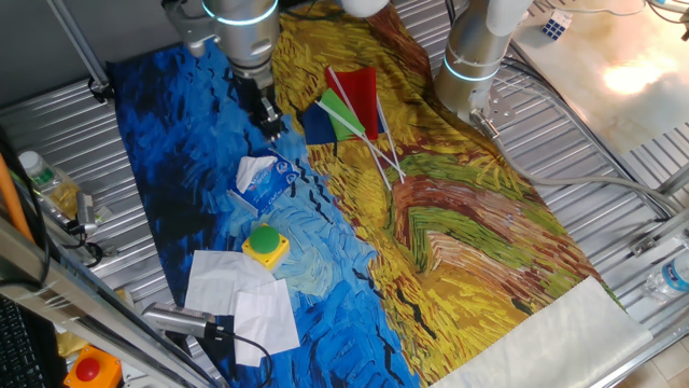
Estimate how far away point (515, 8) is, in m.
0.910
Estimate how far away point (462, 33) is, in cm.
100.6
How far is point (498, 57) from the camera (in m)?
1.039
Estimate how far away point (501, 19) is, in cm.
92.5
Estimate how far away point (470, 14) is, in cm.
96.3
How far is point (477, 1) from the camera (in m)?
0.922
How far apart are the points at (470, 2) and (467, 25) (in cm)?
4.8
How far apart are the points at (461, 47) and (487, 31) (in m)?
0.076
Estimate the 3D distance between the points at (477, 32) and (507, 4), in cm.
9.4
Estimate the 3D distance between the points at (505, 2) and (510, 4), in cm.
1.7
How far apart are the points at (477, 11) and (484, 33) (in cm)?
4.9
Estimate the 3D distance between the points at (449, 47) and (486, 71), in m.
0.094
